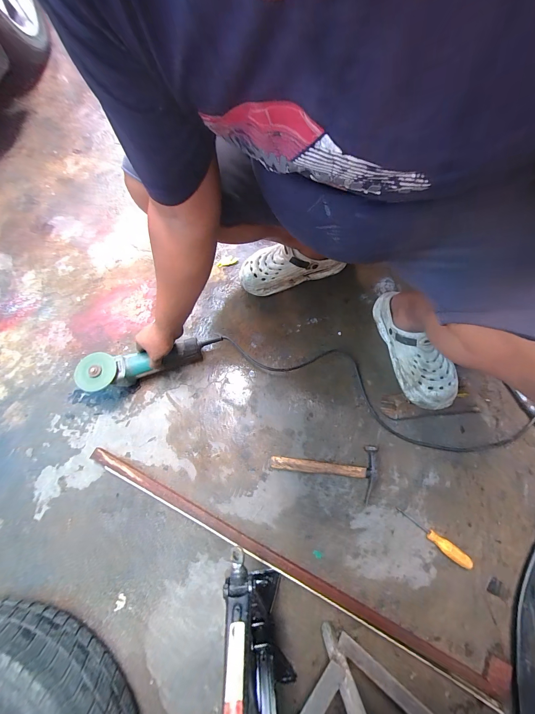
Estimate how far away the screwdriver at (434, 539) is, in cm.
56.8
